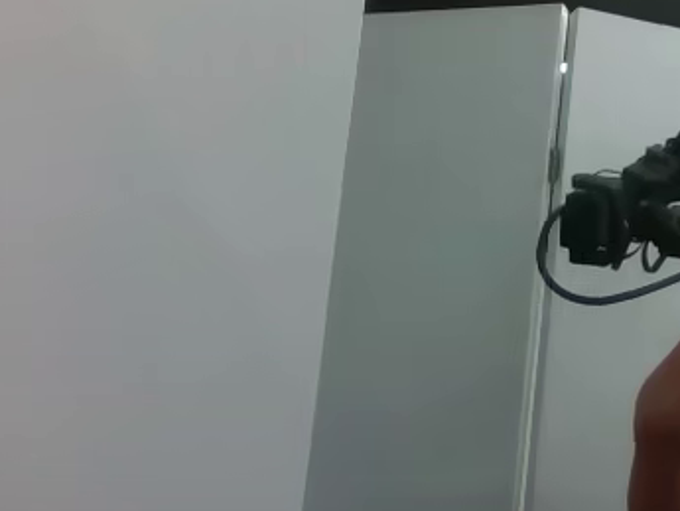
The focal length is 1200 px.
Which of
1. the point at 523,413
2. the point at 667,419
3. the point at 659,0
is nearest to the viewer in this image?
the point at 667,419

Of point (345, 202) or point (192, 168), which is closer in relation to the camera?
point (192, 168)

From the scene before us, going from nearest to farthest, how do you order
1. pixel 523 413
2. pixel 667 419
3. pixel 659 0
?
pixel 667 419 < pixel 523 413 < pixel 659 0

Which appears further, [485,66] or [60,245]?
[485,66]

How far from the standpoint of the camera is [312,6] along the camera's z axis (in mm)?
928

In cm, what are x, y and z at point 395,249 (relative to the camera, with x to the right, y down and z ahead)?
(6.8, -0.7, 147.9)

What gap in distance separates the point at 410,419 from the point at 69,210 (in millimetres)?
644

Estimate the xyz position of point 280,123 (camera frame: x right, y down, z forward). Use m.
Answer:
(-0.044, -0.099, 0.909)

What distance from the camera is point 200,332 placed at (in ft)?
2.871

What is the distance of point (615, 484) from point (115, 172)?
2.418ft

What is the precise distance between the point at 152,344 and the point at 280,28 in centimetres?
25.8

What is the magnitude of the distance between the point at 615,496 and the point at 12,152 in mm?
797

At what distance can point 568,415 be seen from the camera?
1364mm

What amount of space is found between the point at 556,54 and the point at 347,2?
589 millimetres

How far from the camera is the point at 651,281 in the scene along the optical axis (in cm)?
139.0

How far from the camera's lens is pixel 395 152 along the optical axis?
4.965ft

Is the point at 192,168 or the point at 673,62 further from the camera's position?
the point at 673,62

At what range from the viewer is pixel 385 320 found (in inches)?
57.46

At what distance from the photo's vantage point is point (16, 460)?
84.5 cm

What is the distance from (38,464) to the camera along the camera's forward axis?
847mm

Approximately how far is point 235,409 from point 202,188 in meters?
0.165

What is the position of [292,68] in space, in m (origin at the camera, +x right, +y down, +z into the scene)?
(-0.036, -0.142, 0.918)

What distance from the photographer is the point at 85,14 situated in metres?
0.906
